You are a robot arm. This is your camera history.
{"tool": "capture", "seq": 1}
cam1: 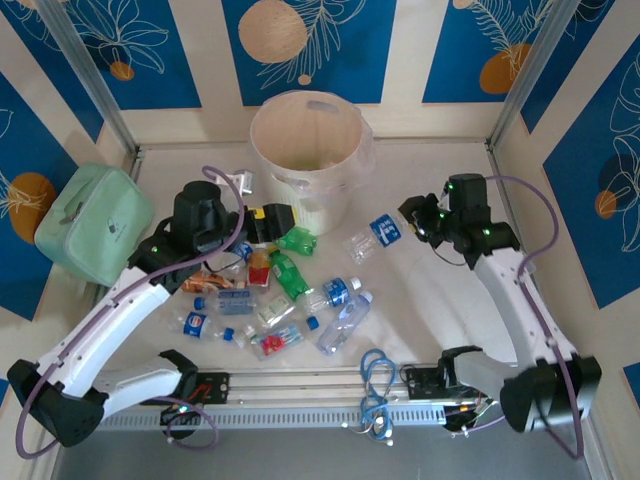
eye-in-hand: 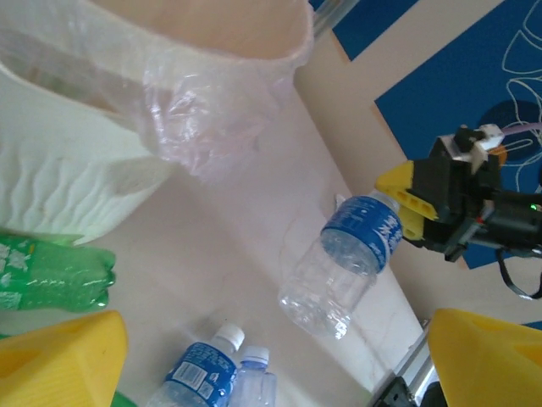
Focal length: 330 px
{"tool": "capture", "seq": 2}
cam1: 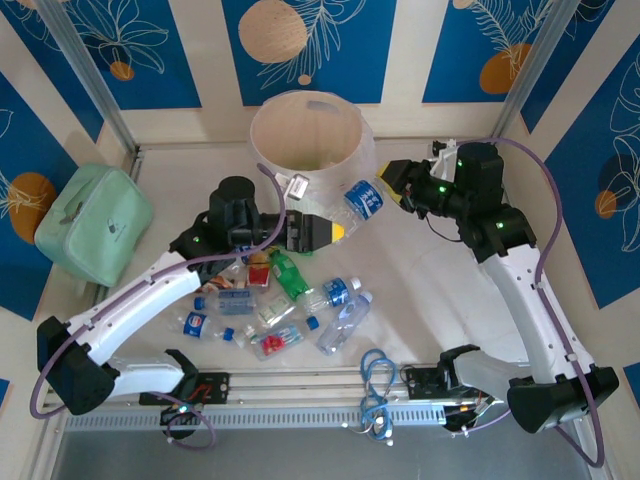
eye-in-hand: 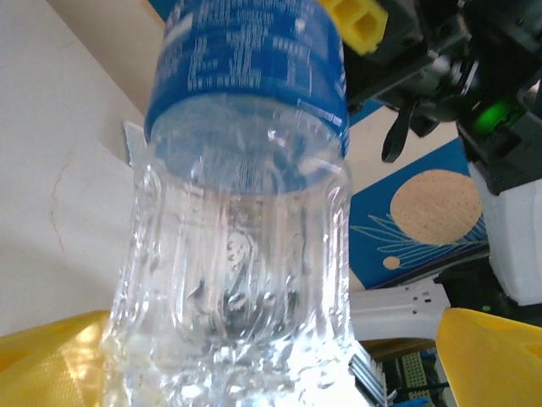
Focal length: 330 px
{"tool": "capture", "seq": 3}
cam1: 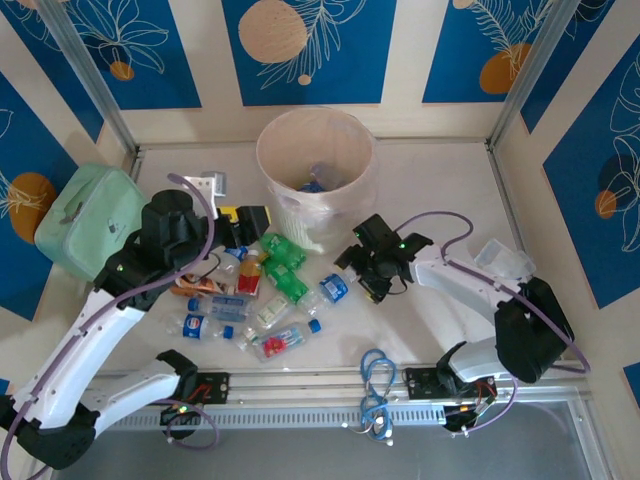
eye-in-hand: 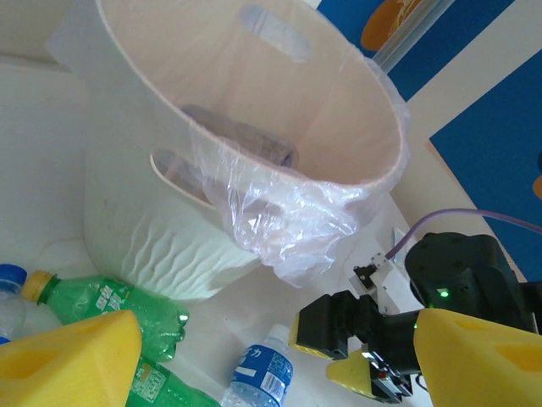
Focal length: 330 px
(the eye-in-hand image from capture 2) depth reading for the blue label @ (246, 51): 8.9 centimeters
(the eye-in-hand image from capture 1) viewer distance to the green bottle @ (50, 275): 27.8 centimeters
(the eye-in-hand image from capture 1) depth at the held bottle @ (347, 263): 27.1 centimeters
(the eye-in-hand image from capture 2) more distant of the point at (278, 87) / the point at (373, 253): The point at (373, 253)
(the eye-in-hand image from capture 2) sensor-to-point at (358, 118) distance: 61.8 centimeters
